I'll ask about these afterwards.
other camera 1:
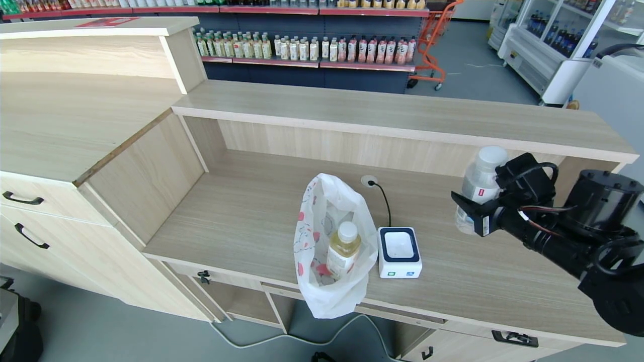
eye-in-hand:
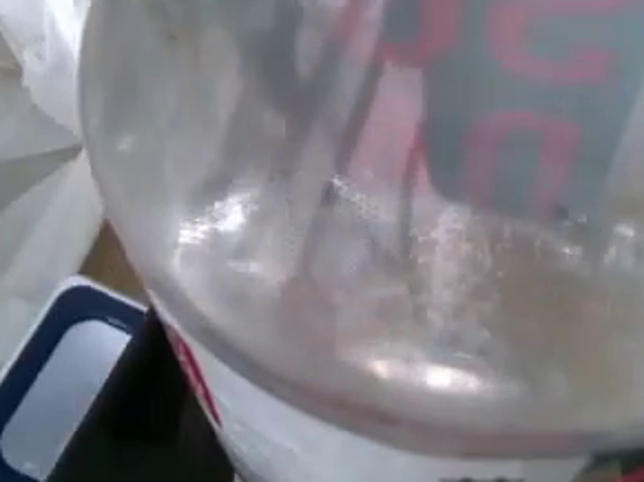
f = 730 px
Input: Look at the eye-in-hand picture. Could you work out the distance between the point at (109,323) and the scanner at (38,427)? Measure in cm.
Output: Around 5.4 cm, point to point.
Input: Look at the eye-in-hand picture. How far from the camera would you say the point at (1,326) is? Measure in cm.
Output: I'd estimate 31.8 cm.
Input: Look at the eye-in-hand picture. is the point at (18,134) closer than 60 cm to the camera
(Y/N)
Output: Y
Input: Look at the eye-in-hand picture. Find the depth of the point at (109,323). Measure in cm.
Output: The point at (109,323) sits about 33.1 cm away.
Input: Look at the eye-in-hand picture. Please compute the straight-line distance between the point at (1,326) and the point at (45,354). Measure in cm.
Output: My estimate is 2.3 cm.
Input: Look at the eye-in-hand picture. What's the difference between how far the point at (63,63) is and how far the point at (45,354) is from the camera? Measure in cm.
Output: It's 5.9 cm farther away.
